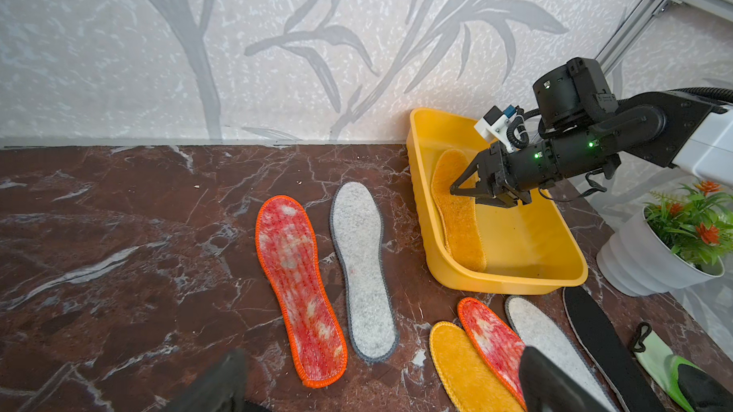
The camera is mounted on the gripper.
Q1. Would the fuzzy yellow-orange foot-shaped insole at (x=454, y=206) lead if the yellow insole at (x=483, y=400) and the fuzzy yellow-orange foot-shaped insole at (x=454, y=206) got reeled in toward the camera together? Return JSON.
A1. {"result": "no"}

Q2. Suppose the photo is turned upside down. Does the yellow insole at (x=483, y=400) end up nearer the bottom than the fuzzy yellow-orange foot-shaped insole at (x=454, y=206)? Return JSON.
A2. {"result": "no"}

